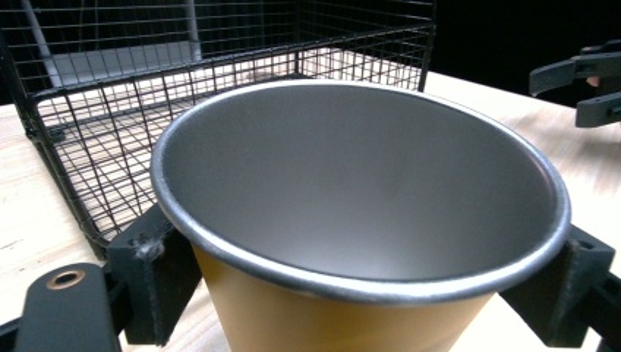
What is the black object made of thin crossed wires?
It is a wire basket.
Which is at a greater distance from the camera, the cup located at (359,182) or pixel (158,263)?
cup located at (359,182)
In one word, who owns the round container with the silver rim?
Unknown
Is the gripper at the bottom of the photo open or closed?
Open, around a container
